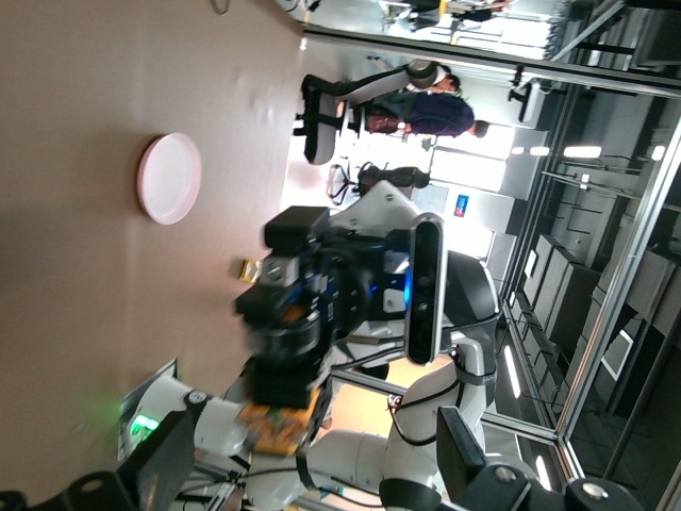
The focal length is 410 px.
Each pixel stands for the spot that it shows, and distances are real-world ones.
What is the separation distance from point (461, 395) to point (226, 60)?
889 mm

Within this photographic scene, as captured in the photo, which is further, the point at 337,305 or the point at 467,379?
the point at 467,379

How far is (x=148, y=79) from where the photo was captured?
0.74 m

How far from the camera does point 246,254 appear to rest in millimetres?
1353

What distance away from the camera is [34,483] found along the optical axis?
2.317 feet

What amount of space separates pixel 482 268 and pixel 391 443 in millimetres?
342

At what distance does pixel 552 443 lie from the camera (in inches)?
56.47

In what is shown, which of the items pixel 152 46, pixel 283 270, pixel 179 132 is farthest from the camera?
pixel 179 132

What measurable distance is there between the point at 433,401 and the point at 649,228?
1.04m

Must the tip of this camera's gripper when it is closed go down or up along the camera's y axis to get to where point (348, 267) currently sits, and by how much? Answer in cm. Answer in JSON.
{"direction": "up", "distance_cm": 5.6}

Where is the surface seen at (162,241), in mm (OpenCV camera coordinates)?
(-395, -41, 893)

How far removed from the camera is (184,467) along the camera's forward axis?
143 millimetres

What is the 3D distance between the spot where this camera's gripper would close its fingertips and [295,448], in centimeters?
18.0

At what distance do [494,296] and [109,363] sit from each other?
74.7cm

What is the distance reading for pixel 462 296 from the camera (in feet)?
1.50

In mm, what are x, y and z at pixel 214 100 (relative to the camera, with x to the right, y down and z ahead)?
(-302, -373, 959)

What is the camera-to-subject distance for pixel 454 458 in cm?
12.4

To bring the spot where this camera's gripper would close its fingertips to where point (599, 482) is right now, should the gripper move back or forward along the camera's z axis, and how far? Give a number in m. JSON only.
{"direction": "back", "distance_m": 0.068}

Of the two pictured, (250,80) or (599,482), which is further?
(250,80)

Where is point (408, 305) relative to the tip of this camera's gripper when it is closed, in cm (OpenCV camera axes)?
(6.1, -2.7, 16.3)

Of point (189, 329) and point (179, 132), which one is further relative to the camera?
point (189, 329)

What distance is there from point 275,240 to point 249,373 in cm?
10.6

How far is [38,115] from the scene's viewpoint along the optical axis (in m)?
0.56

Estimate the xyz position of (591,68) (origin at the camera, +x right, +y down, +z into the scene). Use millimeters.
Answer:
(686, -531, 1134)

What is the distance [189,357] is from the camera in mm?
1140

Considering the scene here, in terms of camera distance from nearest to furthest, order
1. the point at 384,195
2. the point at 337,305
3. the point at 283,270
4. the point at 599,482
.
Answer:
the point at 599,482 < the point at 283,270 < the point at 337,305 < the point at 384,195

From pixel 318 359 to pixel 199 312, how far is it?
2.972ft
